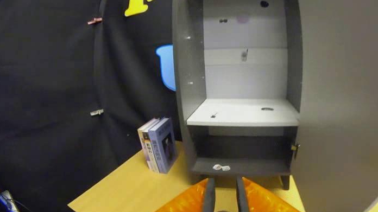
Q: Tell me which of point 349,35 and the tabletop seen at 130,196 is more distant from the lens.
A: the tabletop seen at 130,196
Q: checking depth order, point 298,167 or point 352,115 nearer the camera?
A: point 352,115
Q: How far is point 99,60 from the tabletop seen at 130,196?
A: approx. 36.0 inches
Q: For this image, determine the depth of point 178,90.
A: approx. 19.1 inches
Q: Camera-to-point 253,118 range?
A: approx. 19.7 inches
Q: What's the z-distance of point 99,60 from the camera?
A: approx. 40.5 inches
Q: What's the spatial distance between point 362,34 and point 253,118?
A: approx. 15.8 inches
Q: Depth reading at point 362,34?
A: approx. 5.3 inches
